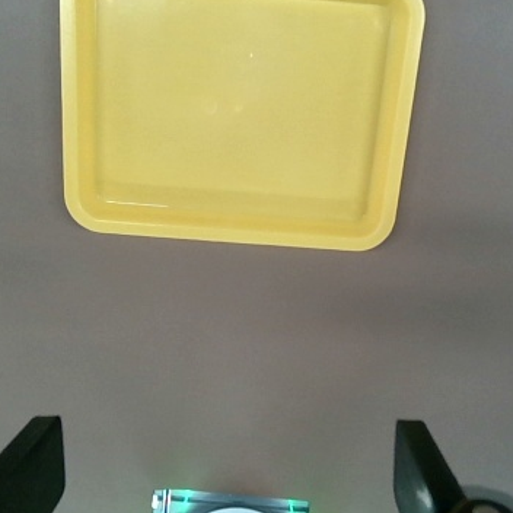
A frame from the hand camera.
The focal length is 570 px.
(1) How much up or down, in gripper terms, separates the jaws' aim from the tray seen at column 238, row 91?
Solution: Just 14.9 centimeters up.
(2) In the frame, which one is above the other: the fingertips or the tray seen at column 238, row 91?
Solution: The tray seen at column 238, row 91 appears above the fingertips in the frame.
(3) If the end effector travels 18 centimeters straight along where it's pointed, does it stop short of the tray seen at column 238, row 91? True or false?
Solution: True.
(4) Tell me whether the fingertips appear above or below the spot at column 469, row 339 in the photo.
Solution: The fingertips appear below the spot at column 469, row 339 in the photo.
